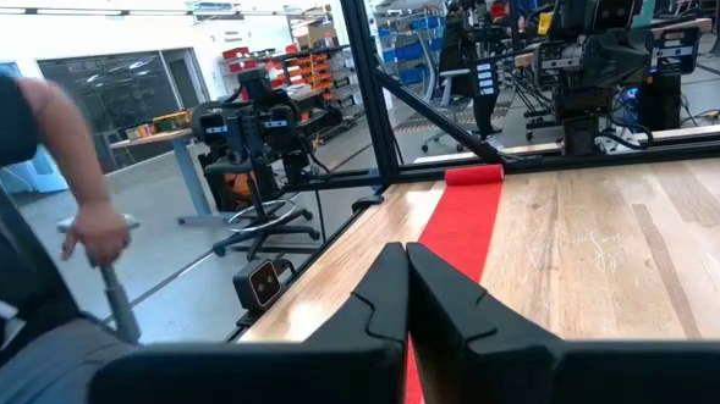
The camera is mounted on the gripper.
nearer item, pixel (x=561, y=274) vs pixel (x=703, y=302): Pixel (x=703, y=302).
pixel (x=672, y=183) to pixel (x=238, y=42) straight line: 537.2 cm.
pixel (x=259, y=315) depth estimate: 46.3 cm.
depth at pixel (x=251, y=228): 235.7 cm.
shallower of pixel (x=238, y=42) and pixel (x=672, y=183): Pixel (x=672, y=183).
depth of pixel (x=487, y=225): 54.4 cm.
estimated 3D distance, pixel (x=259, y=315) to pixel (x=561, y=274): 33.3 cm.
